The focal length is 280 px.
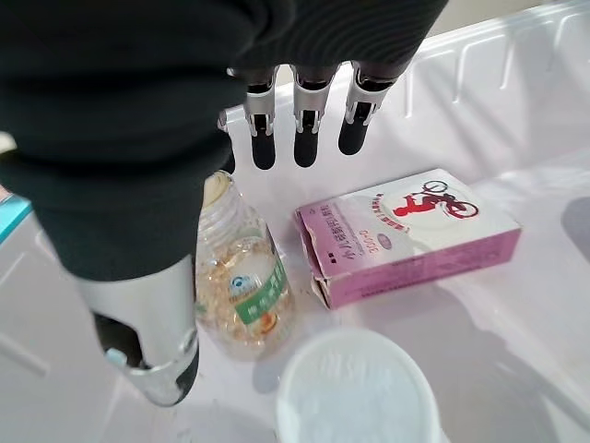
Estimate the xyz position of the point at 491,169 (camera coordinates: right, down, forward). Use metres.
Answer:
(0.151, -0.041, 0.211)

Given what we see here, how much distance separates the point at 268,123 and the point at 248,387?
0.130m

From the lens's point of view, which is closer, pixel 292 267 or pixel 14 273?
pixel 14 273

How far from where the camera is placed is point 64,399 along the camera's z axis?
0.339 feet

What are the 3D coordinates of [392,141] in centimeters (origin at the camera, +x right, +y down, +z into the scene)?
(7.1, -5.8, 19.7)

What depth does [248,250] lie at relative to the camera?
12.9cm

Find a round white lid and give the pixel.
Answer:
[355, 392]

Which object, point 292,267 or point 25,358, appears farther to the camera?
point 292,267

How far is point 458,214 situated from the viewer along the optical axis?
0.168 m

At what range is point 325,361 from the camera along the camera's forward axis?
79mm

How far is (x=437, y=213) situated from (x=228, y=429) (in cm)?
16.1

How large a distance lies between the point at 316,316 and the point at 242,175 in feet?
0.349

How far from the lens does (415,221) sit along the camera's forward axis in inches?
6.77

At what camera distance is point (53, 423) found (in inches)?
3.79

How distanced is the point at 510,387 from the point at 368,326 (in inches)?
2.43

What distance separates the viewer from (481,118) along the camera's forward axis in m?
0.191

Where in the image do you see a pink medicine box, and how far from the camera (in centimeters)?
(405,236), 16.5 centimeters

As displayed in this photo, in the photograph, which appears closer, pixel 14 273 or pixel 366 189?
pixel 14 273

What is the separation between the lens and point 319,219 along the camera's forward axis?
19.5 cm
